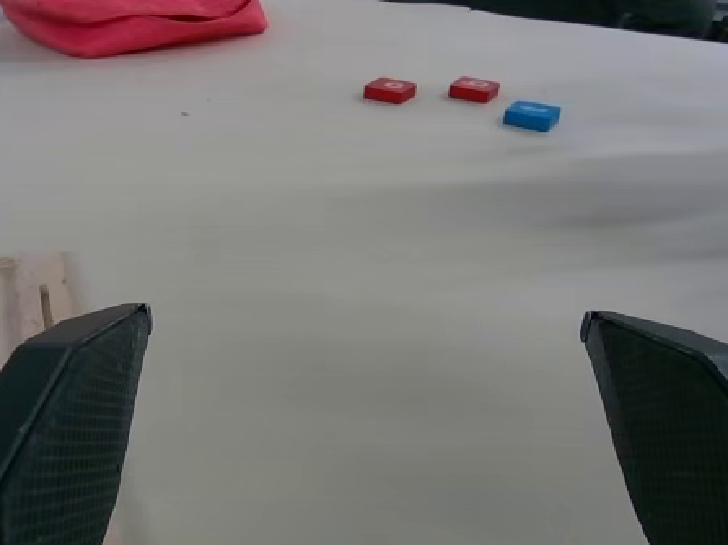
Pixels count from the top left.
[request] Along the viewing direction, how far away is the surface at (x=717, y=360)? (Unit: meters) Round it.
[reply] approximately 0.08 m
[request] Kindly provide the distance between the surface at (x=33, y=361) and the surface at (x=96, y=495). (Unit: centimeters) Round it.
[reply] approximately 2 cm
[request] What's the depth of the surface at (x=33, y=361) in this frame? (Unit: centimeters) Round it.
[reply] approximately 7 cm
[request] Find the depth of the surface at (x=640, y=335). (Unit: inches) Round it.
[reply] approximately 4 in
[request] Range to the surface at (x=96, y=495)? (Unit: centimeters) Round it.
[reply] approximately 8 cm
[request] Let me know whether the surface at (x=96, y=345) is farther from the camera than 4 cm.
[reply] yes
